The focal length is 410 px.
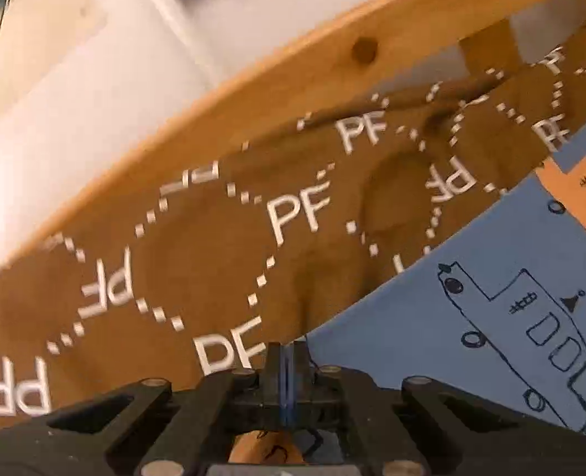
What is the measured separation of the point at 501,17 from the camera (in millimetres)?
264

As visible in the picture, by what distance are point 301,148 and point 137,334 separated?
12.2cm

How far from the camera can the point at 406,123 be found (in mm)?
226

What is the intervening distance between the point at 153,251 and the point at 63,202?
20.6 centimetres

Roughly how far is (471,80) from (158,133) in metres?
0.212

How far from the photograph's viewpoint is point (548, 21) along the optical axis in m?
0.263

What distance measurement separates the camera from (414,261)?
0.598 ft

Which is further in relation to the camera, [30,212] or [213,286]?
[30,212]

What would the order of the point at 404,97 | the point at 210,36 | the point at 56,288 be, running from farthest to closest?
1. the point at 210,36
2. the point at 404,97
3. the point at 56,288

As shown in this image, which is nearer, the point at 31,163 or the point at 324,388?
the point at 324,388

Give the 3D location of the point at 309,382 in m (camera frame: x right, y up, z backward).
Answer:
(0.005, -0.039, -0.107)

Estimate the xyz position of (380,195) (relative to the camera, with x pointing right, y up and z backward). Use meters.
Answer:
(0.043, 0.021, -0.198)

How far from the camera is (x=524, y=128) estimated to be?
222 mm

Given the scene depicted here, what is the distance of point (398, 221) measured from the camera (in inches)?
7.58

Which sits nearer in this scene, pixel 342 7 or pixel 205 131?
pixel 205 131

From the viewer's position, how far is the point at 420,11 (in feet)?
0.833

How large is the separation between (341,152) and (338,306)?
0.082 meters

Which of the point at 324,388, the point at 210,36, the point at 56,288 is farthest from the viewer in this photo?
the point at 210,36

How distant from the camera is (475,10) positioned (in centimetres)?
26.0

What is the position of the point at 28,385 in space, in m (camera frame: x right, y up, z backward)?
(-0.112, -0.062, -0.138)

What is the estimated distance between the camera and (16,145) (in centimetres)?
29.1

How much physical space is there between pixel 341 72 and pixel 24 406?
10.41 inches

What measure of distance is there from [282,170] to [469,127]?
12.0cm
